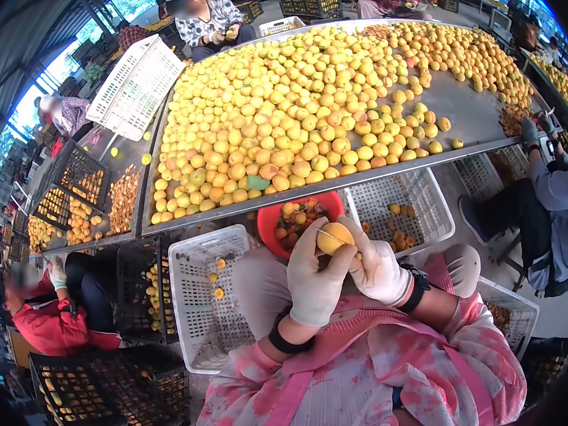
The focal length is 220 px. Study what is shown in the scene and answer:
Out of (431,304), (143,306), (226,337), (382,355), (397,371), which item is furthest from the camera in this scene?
(143,306)

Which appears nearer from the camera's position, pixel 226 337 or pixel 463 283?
pixel 463 283

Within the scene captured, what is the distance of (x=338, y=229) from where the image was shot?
26.3 cm

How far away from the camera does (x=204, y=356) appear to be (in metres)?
0.695

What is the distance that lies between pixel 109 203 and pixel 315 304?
1029 mm

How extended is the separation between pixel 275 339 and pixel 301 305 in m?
0.073

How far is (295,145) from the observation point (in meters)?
0.619

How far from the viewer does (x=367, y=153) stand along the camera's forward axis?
0.571m

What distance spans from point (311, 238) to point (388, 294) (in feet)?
0.495

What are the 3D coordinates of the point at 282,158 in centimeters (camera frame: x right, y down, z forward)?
(-0.4, -14.6, 57.6)

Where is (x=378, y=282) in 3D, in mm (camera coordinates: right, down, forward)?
(132, 97, 274)

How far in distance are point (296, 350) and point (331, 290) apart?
0.117m

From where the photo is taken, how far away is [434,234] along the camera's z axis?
0.713 metres

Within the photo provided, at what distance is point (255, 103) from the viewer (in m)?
0.644

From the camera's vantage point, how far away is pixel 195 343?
0.690 meters

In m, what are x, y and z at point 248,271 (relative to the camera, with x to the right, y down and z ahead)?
(-0.078, 0.129, 0.466)

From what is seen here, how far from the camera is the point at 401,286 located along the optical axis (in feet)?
0.937

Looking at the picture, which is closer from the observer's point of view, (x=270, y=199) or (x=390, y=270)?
(x=390, y=270)

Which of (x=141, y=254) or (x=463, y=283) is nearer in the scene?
(x=463, y=283)

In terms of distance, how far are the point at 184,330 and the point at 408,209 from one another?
3.434 ft

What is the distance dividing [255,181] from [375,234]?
23.58 inches

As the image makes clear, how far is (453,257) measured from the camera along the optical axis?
43.3cm

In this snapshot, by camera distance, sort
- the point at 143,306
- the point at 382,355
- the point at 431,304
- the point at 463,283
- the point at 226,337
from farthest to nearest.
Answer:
the point at 143,306, the point at 226,337, the point at 463,283, the point at 431,304, the point at 382,355
